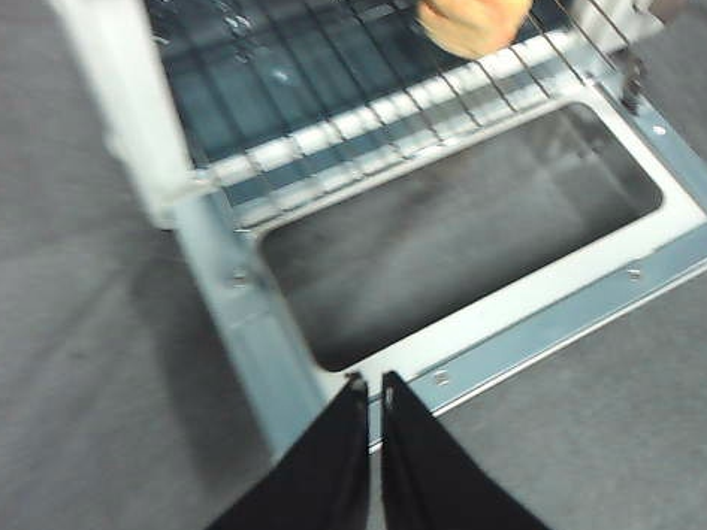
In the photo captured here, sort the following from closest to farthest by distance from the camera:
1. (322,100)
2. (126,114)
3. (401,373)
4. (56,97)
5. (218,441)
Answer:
1. (126,114)
2. (401,373)
3. (218,441)
4. (322,100)
5. (56,97)

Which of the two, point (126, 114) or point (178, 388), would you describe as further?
point (178, 388)

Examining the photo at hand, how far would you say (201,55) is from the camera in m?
0.424

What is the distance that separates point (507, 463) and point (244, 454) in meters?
0.136

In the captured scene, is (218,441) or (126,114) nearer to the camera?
(126,114)

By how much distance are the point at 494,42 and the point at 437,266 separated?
0.430ft

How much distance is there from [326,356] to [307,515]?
29.9 cm

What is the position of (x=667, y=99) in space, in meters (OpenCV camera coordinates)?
(0.220, -0.117, 0.466)

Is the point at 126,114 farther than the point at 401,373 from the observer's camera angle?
No

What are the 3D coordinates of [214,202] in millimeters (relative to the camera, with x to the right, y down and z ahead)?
(-75, -34, 370)

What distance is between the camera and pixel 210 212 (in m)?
0.367

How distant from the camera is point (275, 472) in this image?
87 millimetres

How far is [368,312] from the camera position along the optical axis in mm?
388

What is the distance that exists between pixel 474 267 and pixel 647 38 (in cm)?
24.2

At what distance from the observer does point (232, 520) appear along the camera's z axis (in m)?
0.077

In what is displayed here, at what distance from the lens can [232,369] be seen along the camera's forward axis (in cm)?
37.3

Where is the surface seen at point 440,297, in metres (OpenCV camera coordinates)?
(0.050, 0.019, 0.392)

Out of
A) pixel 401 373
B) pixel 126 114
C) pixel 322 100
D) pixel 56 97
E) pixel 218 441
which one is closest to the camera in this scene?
pixel 126 114

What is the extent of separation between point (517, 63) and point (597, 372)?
0.192 m

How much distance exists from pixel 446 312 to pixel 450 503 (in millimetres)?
311

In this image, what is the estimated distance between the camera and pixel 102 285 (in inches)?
15.45

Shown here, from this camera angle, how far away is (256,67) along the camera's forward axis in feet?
1.385

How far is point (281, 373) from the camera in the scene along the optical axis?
328 millimetres
